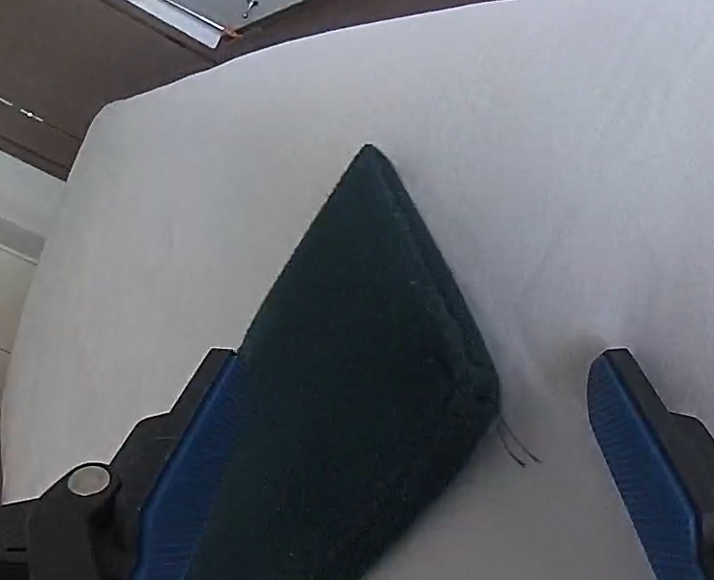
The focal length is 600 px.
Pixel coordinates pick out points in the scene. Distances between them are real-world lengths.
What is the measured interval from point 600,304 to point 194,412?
98 millimetres

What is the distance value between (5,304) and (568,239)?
2.764 meters

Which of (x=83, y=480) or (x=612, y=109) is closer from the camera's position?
(x=83, y=480)

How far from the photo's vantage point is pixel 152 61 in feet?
8.415

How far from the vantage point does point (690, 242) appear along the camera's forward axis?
123 mm

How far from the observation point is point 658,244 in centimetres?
13.0

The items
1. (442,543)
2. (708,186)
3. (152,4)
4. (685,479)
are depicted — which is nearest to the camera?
(685,479)

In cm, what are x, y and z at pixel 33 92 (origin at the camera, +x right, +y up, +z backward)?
(-151.5, 83.7, -232.4)

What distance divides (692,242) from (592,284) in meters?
0.028

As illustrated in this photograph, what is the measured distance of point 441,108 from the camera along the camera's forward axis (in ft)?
0.754

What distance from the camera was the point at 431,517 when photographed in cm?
16.0

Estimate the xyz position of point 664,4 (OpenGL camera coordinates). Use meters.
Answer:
(0.090, 0.083, -0.143)

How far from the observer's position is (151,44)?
8.298ft

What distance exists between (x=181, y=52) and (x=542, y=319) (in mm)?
2852

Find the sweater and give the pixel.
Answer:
(339, 388)

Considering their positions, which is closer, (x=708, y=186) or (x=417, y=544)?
(x=708, y=186)

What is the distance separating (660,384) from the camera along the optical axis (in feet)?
0.394

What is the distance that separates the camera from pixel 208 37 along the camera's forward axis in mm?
2610
